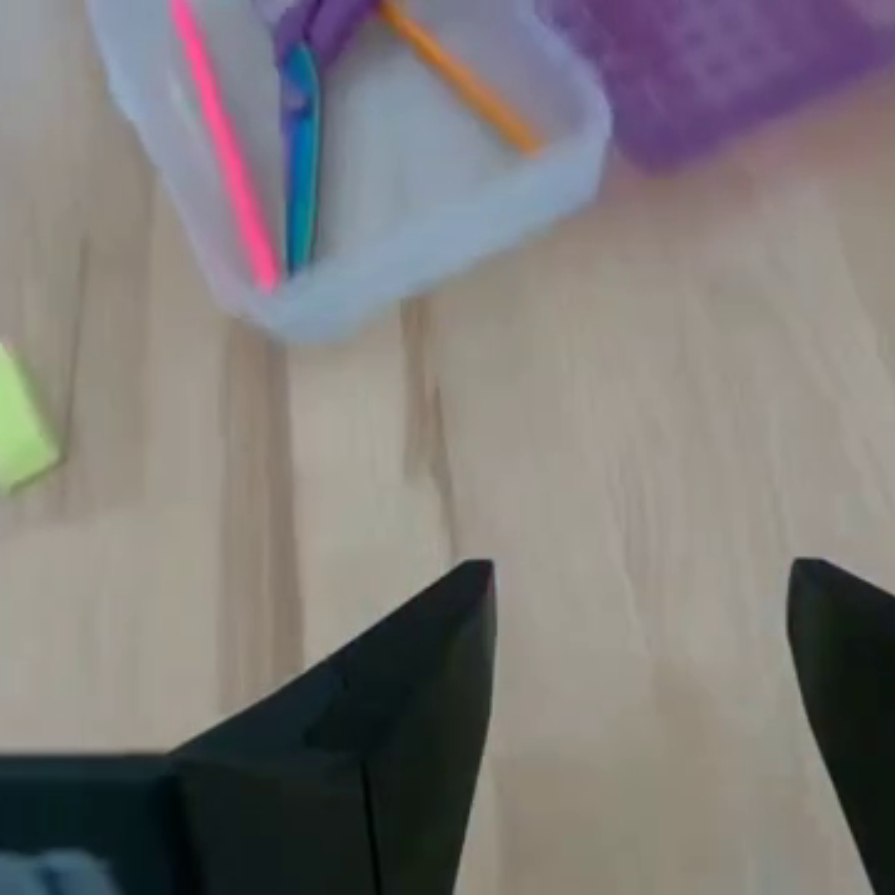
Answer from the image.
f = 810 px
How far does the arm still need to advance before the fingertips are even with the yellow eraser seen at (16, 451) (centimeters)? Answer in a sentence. The fingertips would draw level with the yellow eraser seen at (16, 451) after a forward move of 13.3 centimeters.
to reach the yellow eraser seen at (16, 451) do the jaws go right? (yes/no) no
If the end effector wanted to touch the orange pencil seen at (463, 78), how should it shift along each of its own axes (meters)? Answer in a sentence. The TCP reaches the orange pencil seen at (463, 78) after a tool-frame translation of 0.048 meters left, 0.080 meters up and 0.224 meters forward.
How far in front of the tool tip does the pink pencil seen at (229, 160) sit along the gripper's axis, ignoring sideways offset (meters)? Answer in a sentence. Along the tool axis, the pink pencil seen at (229, 160) sits beyond the tool tip by 0.211 meters.
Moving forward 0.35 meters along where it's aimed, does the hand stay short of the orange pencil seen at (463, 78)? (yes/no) no
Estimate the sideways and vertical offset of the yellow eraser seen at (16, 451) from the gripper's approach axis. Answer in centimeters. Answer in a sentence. The in-plane displacement from the gripper axis to the yellow eraser seen at (16, 451) amounts to 18.0 centimeters left and 3.1 centimeters down.
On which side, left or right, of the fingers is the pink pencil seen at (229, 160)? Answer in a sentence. Measured against the claw, the pink pencil seen at (229, 160) lies left.
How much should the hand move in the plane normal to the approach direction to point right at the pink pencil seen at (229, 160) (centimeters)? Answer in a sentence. Aligning the claw with the pink pencil seen at (229, 160) in the gripper's frame takes 13.2 centimeters left and 5.3 centimeters up.
